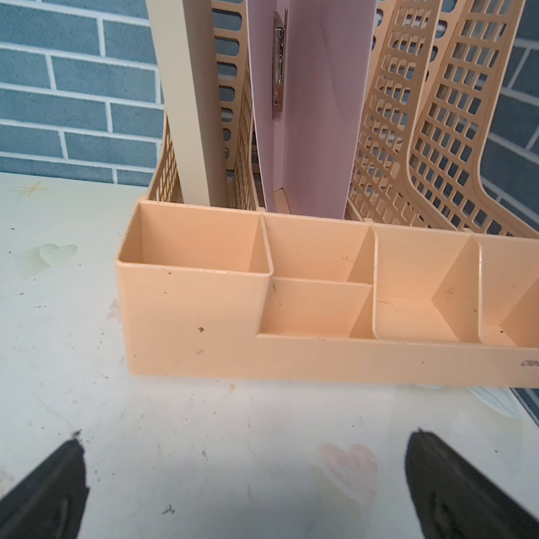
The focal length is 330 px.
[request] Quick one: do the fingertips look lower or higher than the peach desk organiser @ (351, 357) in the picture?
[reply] lower
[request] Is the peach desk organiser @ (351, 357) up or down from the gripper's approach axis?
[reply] down
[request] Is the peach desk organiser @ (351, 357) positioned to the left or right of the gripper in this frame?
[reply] right
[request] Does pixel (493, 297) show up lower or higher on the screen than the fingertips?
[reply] higher
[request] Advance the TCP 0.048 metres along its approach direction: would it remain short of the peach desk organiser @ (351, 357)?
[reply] yes
